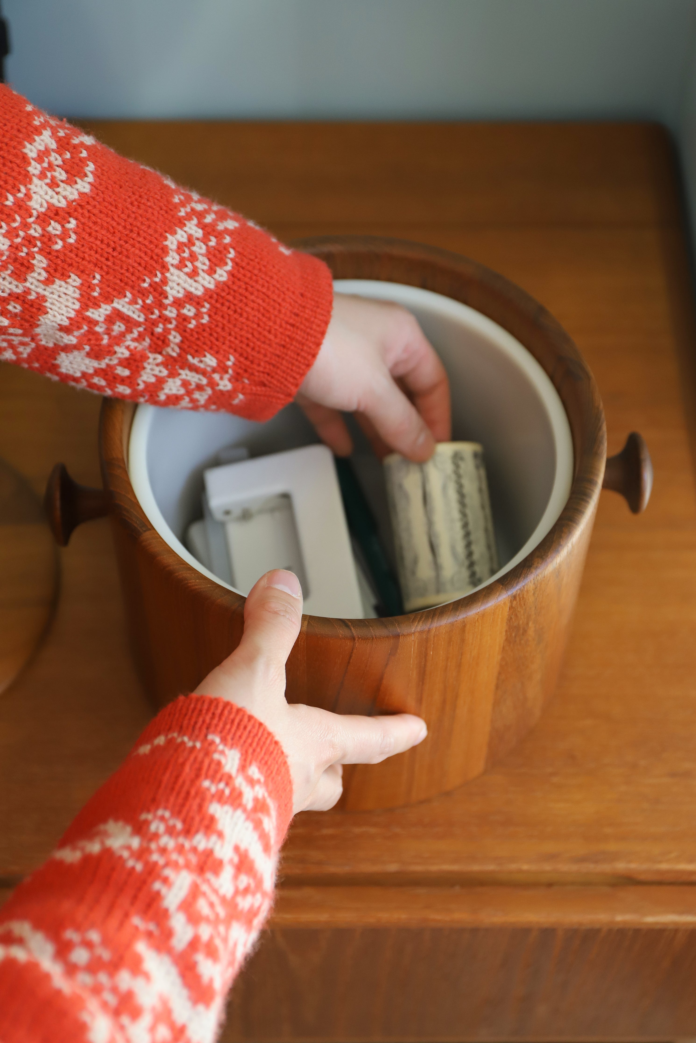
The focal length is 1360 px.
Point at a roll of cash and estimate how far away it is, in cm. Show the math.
Position in the image: (440, 524)
Endpoints: (440, 442), (440, 603)
Span in the image = 603 - 442 = 161 px
Actual span ≈ 7.7 cm
Depth = focal length × actual span / span in the image = 1360 × 7.7 / 161 = 65.0 cm
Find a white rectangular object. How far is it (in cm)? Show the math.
Position in the image: (289, 525)
Endpoints: (239, 462), (358, 617)
Span in the image = √((358 - 239)² + (617 - 462)²) = 195 px
Actual span ≈ 9.4 cm
Depth = focal length × actual span / span in the image = 1360 × 9.4 / 195 = 65.6 cm
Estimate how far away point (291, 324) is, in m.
0.582
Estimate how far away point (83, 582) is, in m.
0.672
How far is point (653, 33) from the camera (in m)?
0.773
